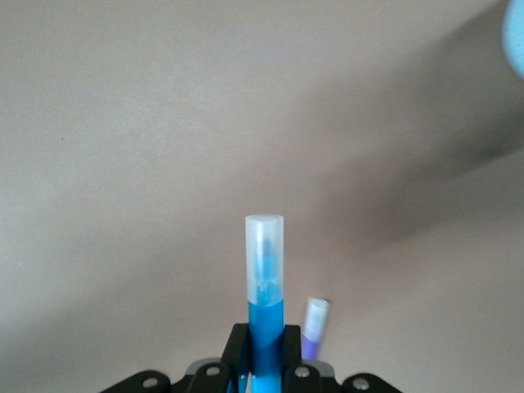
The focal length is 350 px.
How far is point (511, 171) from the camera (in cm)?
25.0
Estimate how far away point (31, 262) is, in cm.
31.8
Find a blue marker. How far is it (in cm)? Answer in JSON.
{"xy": [264, 228], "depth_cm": 13.9}
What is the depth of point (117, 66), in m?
0.248
